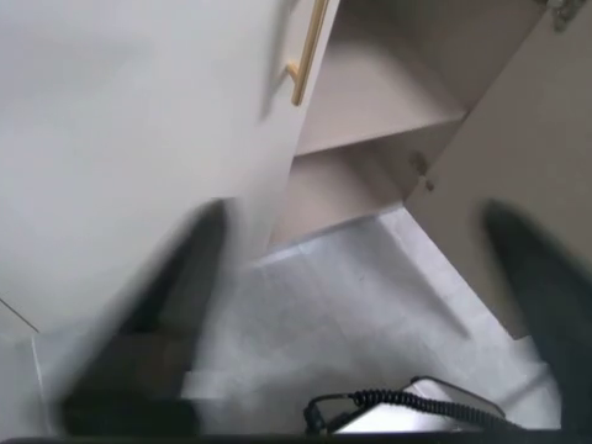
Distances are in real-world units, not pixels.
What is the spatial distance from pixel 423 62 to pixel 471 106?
0.141 metres

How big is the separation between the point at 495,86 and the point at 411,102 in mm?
142

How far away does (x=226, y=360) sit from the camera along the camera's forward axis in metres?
0.798

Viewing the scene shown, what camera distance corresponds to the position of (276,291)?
2.920 ft

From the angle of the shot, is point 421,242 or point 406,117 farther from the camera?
point 421,242

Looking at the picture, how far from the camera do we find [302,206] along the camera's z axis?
87.7 centimetres

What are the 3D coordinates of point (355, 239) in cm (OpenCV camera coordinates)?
(15.0, 4.4, 100.0)

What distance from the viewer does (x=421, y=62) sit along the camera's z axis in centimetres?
78.4

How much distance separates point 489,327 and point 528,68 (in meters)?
0.653

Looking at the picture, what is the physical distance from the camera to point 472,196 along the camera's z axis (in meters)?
0.775

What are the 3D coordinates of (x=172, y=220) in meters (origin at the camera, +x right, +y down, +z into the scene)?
(-0.171, -0.003, 0.577)

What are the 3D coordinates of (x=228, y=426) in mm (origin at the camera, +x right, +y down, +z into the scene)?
(-122, 375, 745)

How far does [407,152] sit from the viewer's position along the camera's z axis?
0.892 meters

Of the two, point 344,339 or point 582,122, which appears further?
point 344,339

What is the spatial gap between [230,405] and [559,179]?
70.3 cm

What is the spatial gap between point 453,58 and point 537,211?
31.6 cm

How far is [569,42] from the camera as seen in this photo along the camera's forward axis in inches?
21.24

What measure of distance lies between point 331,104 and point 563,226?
1.437ft

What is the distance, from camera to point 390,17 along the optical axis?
0.822 meters

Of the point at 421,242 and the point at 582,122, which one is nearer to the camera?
the point at 582,122

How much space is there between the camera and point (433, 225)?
89.9 cm
